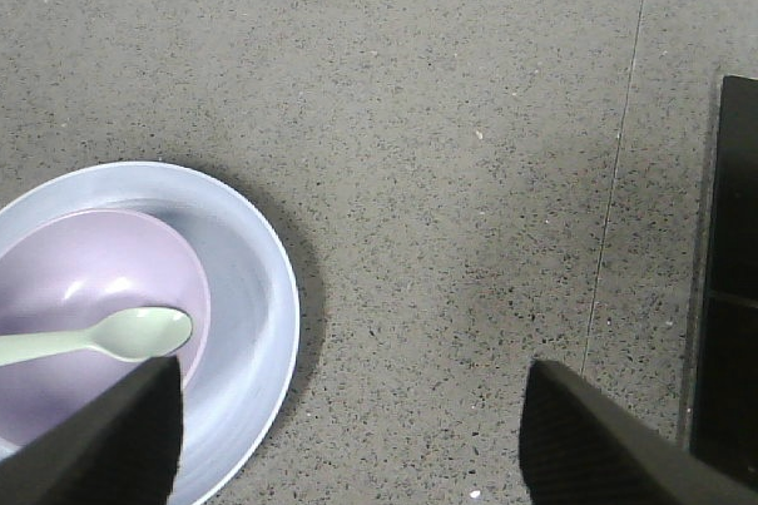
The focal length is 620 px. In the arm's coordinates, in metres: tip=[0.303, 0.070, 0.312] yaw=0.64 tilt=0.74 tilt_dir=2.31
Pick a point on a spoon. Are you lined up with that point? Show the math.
Spoon: pixel (135, 333)
Where the gripper would land if it went straight down: (386, 457)
Gap right in the image ≈ -0.145 m
Gap up in the image ≈ 0.066 m
Image right, in the arm's axes = (cos(yaw), sin(yaw)) = (cos(0.64), sin(0.64)) = (0.802, 0.597)
Image up, in the arm's axes = (-sin(yaw), cos(yaw)) = (-0.597, 0.802)
Move = gap right × image right + gap up × image up = -0.145 × (0.802, 0.597) + 0.066 × (-0.597, 0.802) = (-0.156, -0.034) m
Target = tip + move = (0.303, 0.070) + (-0.156, -0.034) = (0.147, 0.036) m
Distance to move = √((-0.156)² + (-0.034)²) = 0.160 m
Lined up (within 0.02 m)? 0.160 ≥ 0.02, so no
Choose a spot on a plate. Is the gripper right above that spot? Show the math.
Plate: pixel (236, 390)
Where the gripper would land if it went straight down: (386, 457)
Gap right in the image ≈ -0.087 m
Gap up in the image ≈ 0.035 m
Image right, in the arm's axes = (cos(yaw), sin(yaw)) = (cos(0.64), sin(0.64)) = (0.802, 0.597)
Image up, in the arm's axes = (-sin(yaw), cos(yaw)) = (-0.597, 0.802)
Move = gap right × image right + gap up × image up = -0.087 × (0.802, 0.597) + 0.035 × (-0.597, 0.802) = (-0.091, -0.024) m
Target = tip + move = (0.303, 0.070) + (-0.091, -0.024) = (0.212, 0.046) m
Distance to move = √((-0.091)² + (-0.024)²) = 0.094 m
Lined up (within 0.02 m)? 0.094 ≥ 0.02, so no
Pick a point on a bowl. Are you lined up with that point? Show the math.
Bowl: pixel (88, 265)
Where the gripper would land if it went straight down: (386, 457)
Gap right in the image ≈ -0.181 m
Gap up in the image ≈ 0.109 m
Image right, in the arm's axes = (cos(yaw), sin(yaw)) = (cos(0.64), sin(0.64)) = (0.802, 0.597)
Image up, in the arm's axes = (-sin(yaw), cos(yaw)) = (-0.597, 0.802)
Move = gap right × image right + gap up × image up = -0.181 × (0.802, 0.597) + 0.109 × (-0.597, 0.802) = (-0.210, -0.021) m
Target = tip + move = (0.303, 0.070) + (-0.210, -0.021) = (0.093, 0.049) m
Distance to move = √((-0.210)² + (-0.021)²) = 0.211 m
Lined up (within 0.02 m)? 0.211 ≥ 0.02, so no
